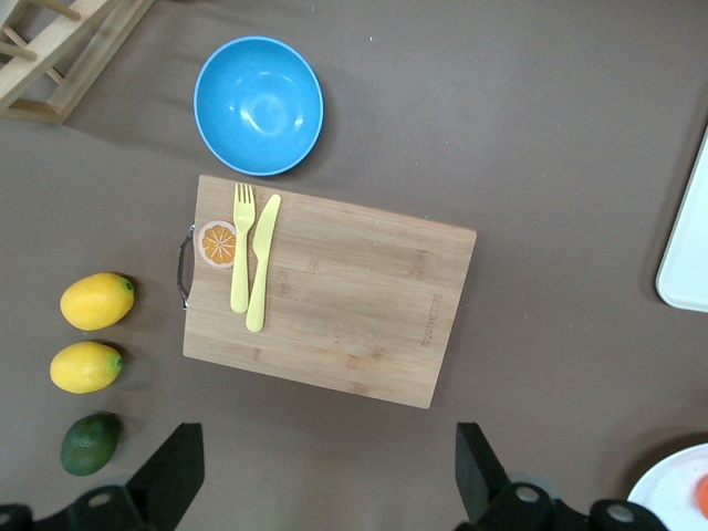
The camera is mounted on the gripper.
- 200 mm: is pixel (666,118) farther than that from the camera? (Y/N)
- Y.
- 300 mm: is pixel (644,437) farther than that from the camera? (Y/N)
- Y.
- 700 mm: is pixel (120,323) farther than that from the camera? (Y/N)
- N.
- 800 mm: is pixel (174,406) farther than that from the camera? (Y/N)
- N.
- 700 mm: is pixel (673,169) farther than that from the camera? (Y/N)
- N.
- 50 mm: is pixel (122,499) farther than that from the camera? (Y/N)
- Y.
